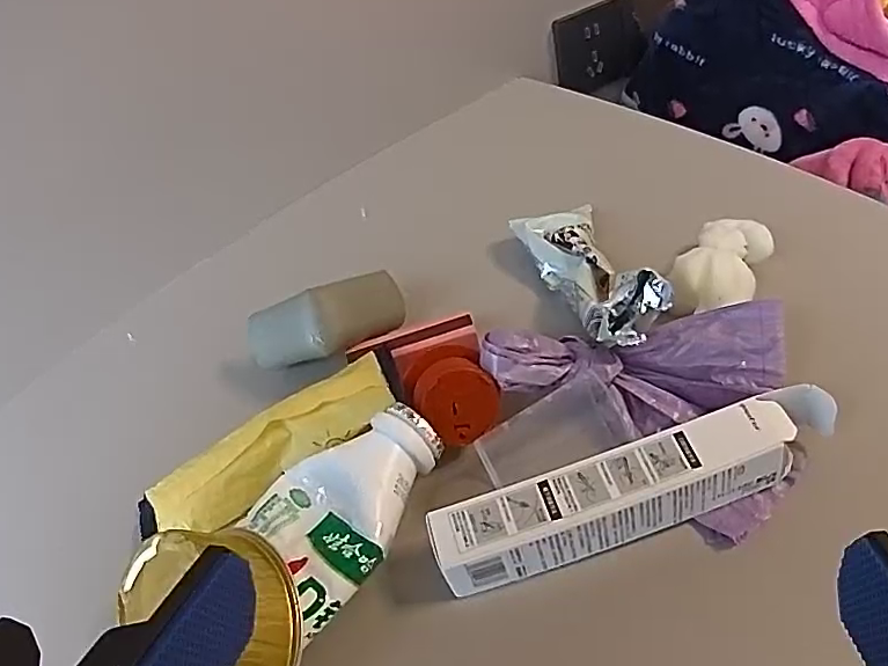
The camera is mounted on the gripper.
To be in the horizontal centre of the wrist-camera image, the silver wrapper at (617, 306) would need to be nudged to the left.
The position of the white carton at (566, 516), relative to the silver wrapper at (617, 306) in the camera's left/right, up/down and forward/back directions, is 25 mm to the left, 80 mm down and 64 mm back.
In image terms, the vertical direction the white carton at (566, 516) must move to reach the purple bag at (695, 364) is up.
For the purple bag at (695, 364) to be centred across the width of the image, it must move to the left.
